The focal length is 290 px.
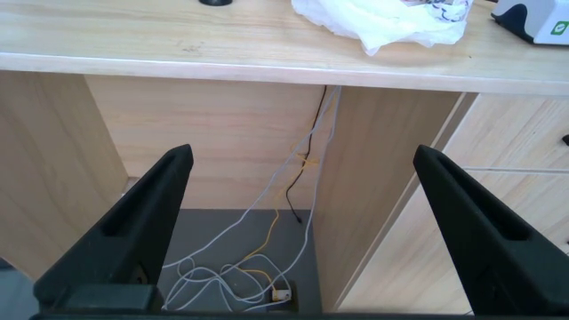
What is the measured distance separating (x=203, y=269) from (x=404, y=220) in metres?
0.858

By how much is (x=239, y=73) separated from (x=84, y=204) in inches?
31.44

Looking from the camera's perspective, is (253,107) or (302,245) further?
(302,245)

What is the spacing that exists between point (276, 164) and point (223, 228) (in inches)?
14.53

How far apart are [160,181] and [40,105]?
80.8 centimetres

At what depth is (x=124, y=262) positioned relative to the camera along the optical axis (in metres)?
0.075

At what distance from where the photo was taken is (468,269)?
97 millimetres

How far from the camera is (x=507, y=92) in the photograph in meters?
0.337

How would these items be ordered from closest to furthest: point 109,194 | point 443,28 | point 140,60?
point 140,60
point 443,28
point 109,194

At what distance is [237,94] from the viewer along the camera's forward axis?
914mm

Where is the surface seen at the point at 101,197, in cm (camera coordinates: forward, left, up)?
(95.5, 58.5, -10.8)

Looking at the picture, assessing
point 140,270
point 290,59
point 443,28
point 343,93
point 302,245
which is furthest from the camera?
point 302,245

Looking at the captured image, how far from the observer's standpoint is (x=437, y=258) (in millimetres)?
653

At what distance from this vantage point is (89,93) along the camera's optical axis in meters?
0.884

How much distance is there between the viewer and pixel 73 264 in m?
0.072

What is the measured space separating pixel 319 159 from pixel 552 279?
1046 millimetres

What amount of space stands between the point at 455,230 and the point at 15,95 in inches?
33.11

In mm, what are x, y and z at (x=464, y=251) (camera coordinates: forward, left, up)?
(100, -60, -29)

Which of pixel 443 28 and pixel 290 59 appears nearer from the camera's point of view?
pixel 290 59

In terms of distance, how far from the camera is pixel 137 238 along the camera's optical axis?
0.082 m

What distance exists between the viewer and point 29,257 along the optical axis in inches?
26.76

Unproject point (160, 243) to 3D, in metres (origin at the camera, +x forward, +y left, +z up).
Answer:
(0.099, 0.041, -0.026)

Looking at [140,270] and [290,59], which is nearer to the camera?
[140,270]
